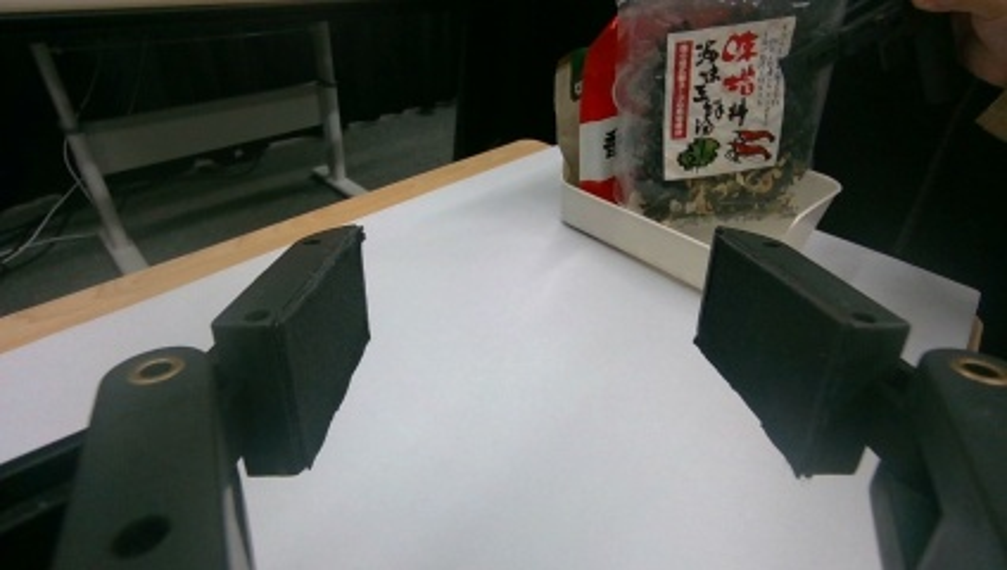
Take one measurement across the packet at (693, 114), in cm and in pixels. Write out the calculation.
Real span: about 16.9 cm
Edge pixels: (618, 114), (818, 114)
Span in pixels = 818 - 618 = 200 px
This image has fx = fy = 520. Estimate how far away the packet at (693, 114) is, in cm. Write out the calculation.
Depth = focal length * real span / span in pixels = 520 * 16.9 / 200 = 43.9 cm
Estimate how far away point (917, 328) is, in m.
0.455
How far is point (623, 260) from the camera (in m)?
0.512
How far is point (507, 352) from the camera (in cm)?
39.1
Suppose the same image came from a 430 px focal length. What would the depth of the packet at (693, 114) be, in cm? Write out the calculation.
Depth = focal length * real span / span in pixels = 430 * 16.9 / 200 = 36.3 cm
